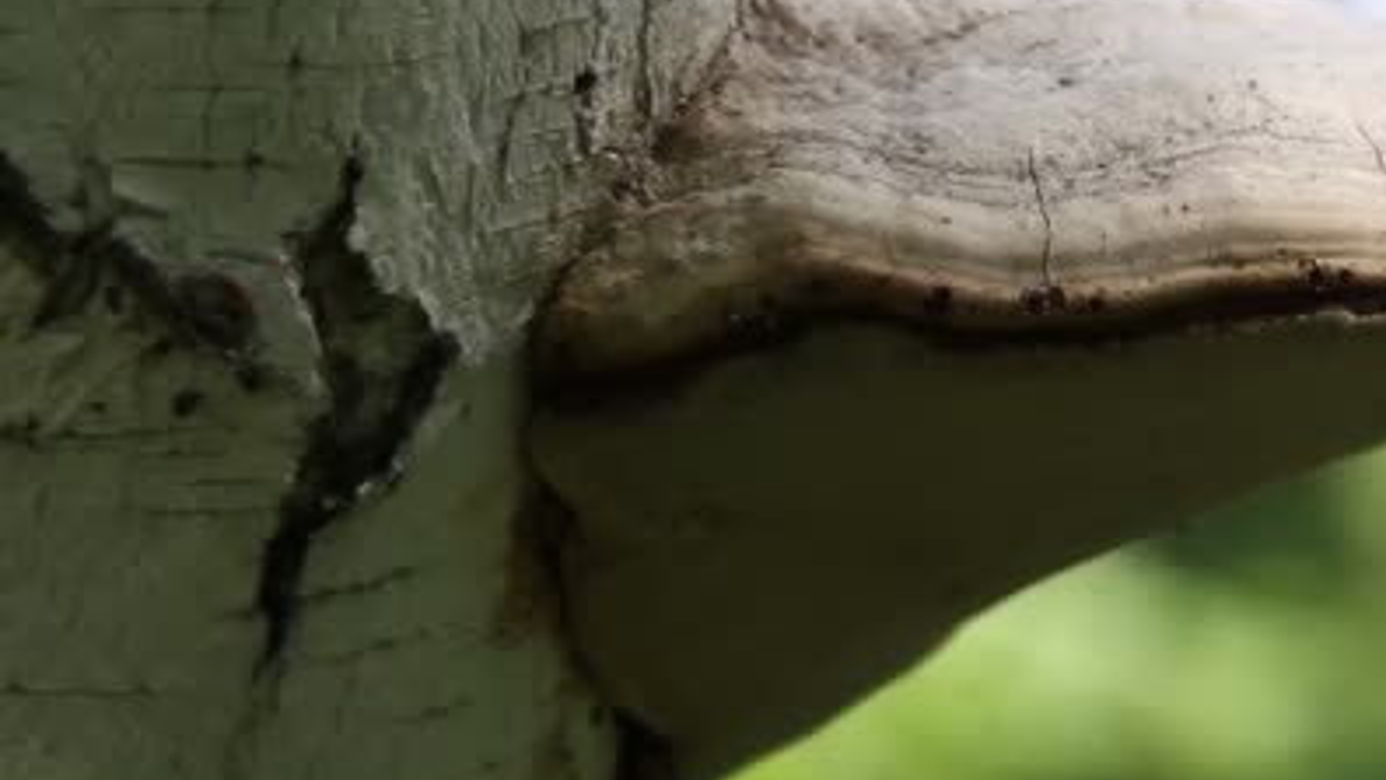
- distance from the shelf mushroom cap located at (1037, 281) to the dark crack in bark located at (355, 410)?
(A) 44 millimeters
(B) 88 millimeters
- (B) 88 millimeters
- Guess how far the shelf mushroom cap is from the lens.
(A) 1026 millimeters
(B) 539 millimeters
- (B) 539 millimeters
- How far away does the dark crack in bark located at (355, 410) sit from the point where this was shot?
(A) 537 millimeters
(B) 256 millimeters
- (A) 537 millimeters
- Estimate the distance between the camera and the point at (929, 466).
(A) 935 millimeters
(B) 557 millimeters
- (B) 557 millimeters
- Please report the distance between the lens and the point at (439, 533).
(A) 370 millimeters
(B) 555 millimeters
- (B) 555 millimeters
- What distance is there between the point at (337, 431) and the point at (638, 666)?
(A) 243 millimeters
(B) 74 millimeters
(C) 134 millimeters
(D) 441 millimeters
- (B) 74 millimeters
